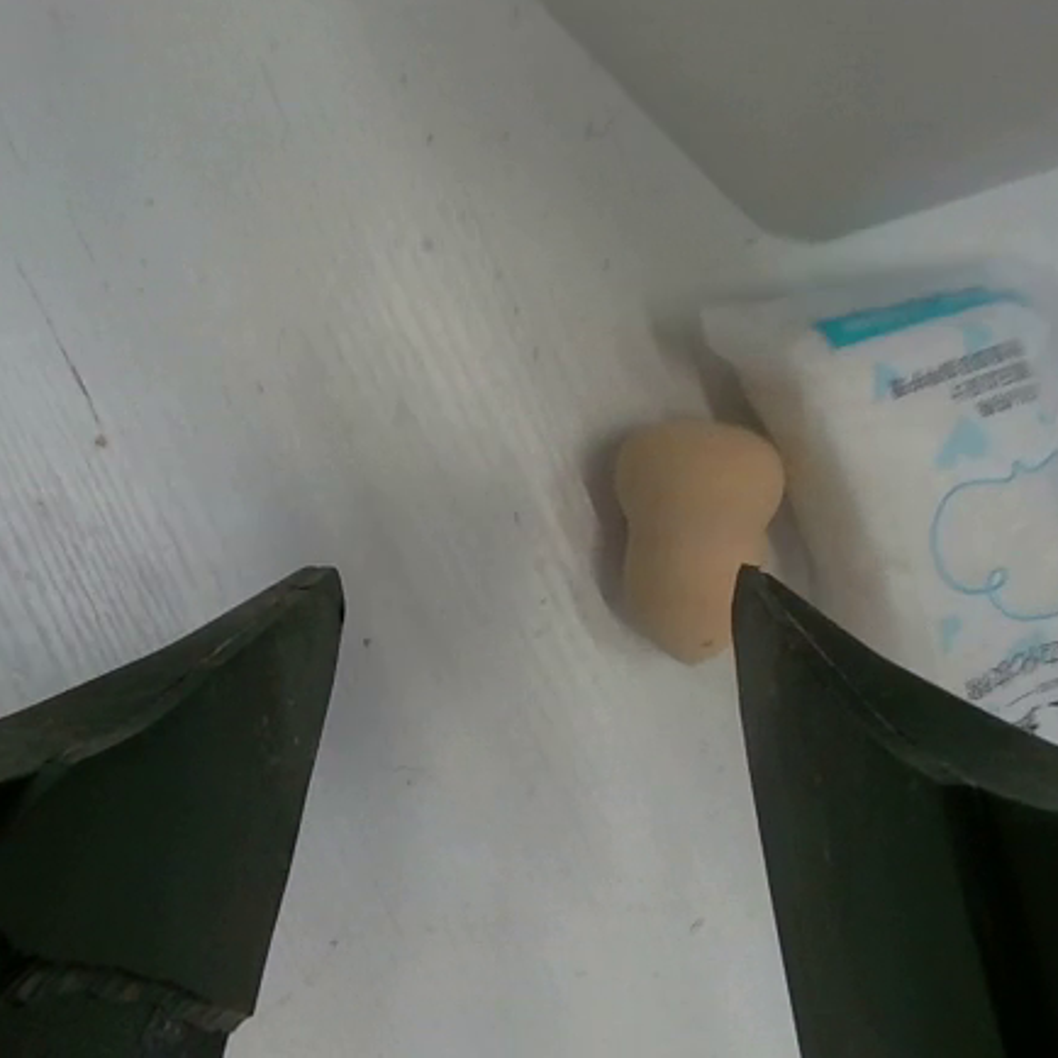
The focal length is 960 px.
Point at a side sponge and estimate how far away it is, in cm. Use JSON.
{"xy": [691, 535], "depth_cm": 20.7}
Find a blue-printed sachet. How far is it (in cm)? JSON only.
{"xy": [966, 522], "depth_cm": 21.0}
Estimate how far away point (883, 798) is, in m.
0.079
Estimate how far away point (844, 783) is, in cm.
9.0
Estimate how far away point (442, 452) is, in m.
0.223
